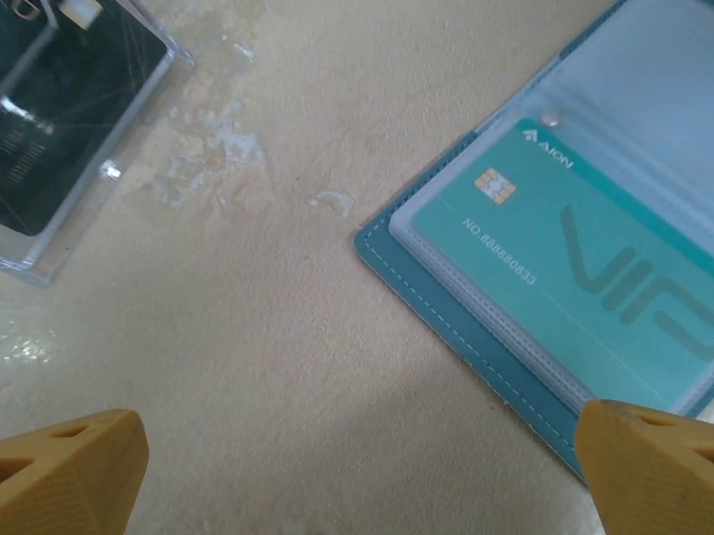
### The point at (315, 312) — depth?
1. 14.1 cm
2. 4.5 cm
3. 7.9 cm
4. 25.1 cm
1

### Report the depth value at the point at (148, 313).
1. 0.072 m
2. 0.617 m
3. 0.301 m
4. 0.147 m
4

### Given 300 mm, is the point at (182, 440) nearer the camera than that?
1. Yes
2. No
1

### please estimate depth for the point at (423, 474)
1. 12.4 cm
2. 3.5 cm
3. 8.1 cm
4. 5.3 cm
1

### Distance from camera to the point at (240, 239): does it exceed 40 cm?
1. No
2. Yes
1

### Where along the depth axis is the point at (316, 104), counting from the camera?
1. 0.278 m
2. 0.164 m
2

